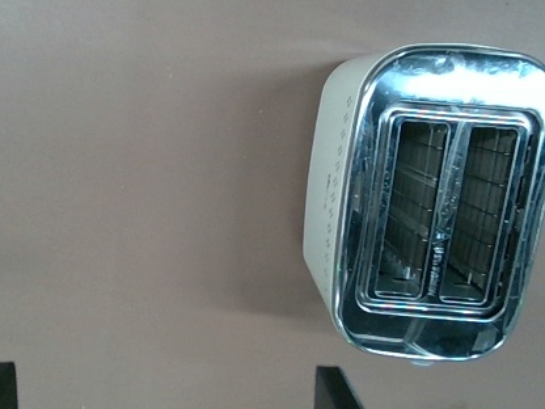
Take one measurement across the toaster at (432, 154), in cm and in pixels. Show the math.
Physical size ≈ 24.4 cm
Endpoints: (399, 355), (451, 45)
Size in pixels = sqrt((451 - 399)^2 + (355 - 45)^2) = 314 px
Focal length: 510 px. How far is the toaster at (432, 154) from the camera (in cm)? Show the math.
Distance from the camera = focal length * physical size / size in pixels = 510 * 24.4 / 314 = 39.6 cm
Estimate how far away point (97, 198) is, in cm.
57.9
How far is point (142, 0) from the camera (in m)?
0.537
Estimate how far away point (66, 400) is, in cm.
62.8
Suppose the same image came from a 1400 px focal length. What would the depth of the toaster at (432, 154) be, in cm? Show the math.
Distance from the camera = focal length * physical size / size in pixels = 1400 * 24.4 / 314 = 108.8 cm
